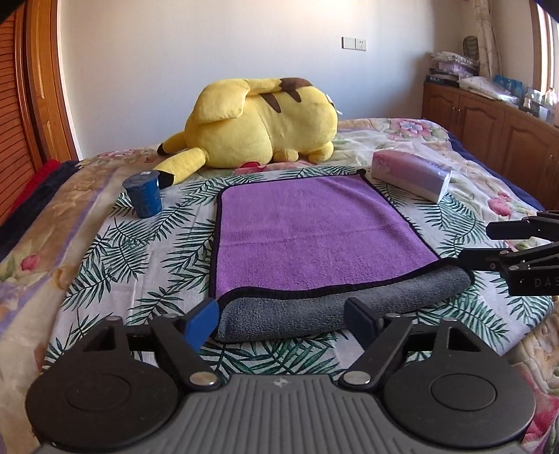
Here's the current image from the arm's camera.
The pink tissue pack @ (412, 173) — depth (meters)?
0.413 m.
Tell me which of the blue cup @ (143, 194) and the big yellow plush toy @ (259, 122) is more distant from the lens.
The big yellow plush toy.
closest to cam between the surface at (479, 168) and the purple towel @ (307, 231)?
The purple towel @ (307, 231).
